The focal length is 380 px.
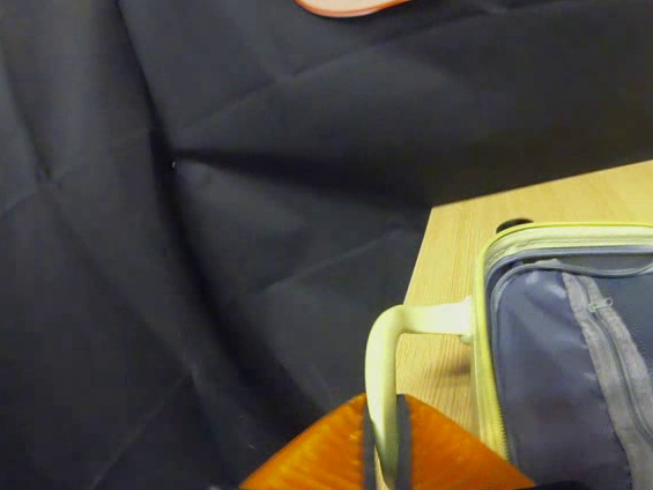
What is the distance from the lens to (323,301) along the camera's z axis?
2.392 feet

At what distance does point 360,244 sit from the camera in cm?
69.5

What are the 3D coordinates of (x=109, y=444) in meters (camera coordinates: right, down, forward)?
(-0.348, 0.339, 0.413)

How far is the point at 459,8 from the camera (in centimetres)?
39.9

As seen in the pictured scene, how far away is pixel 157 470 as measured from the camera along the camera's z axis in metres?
0.458

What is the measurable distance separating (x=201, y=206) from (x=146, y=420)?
0.442 metres

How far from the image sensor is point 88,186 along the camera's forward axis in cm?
49.7

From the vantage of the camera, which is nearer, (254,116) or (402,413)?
(402,413)

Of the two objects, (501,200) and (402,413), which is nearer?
(402,413)

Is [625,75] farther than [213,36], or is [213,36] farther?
[213,36]

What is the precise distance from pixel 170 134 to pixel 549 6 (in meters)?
0.680

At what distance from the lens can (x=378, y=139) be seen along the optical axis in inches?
22.57

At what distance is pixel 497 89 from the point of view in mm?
461

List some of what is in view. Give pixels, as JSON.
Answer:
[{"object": "open suitcase", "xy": [639, 370]}]

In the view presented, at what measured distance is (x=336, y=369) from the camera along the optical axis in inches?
29.66

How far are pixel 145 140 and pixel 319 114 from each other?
32.3 cm

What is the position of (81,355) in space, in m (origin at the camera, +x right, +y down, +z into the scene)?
(-0.370, 0.182, 0.437)

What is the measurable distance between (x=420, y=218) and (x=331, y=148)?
0.708ft
